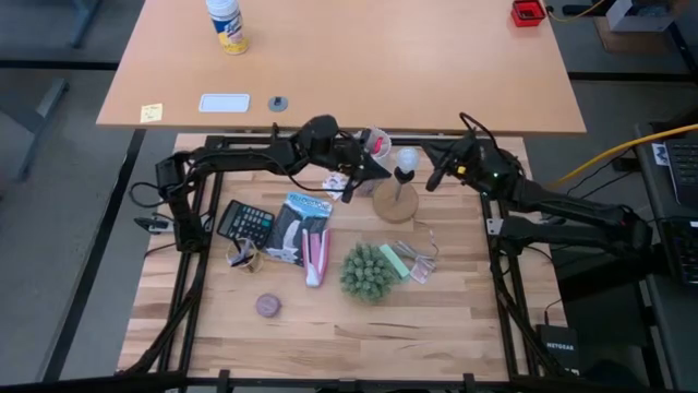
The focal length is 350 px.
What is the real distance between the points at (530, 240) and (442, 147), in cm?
34.2
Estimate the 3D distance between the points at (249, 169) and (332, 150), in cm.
19.1
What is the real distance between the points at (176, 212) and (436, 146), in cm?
64.2
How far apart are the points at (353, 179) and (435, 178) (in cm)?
18.8
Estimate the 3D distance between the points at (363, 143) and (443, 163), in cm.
19.6
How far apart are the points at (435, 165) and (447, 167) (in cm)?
2.9
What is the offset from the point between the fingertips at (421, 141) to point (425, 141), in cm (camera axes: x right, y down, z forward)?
0.9, 0.1, -0.9
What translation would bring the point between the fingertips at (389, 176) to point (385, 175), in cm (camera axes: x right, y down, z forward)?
-1.1, -0.2, -0.8
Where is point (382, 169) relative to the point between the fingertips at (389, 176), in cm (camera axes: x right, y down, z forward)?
-1.9, -1.5, -0.8
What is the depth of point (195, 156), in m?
0.701
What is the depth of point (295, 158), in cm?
78.0
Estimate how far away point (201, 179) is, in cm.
71.7
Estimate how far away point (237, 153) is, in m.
0.736
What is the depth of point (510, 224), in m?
0.927
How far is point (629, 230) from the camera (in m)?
0.729
